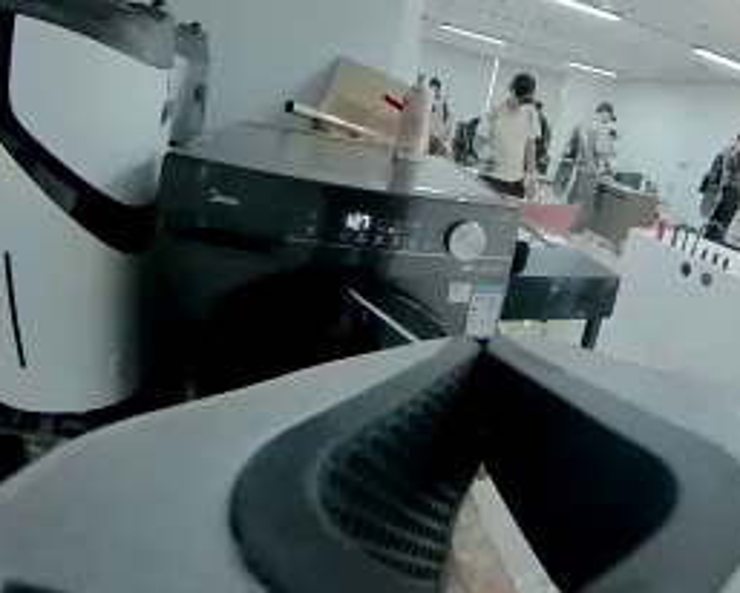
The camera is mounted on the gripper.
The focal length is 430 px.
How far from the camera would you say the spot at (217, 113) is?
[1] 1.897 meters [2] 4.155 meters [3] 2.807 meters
1
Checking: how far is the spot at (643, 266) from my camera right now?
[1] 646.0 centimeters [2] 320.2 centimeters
2
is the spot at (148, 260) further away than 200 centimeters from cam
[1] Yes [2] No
2
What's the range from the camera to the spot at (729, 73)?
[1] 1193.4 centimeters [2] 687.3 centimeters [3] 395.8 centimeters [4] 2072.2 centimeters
3
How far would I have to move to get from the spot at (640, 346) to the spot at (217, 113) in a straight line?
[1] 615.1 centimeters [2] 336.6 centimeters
2
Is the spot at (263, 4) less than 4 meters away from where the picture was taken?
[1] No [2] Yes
2
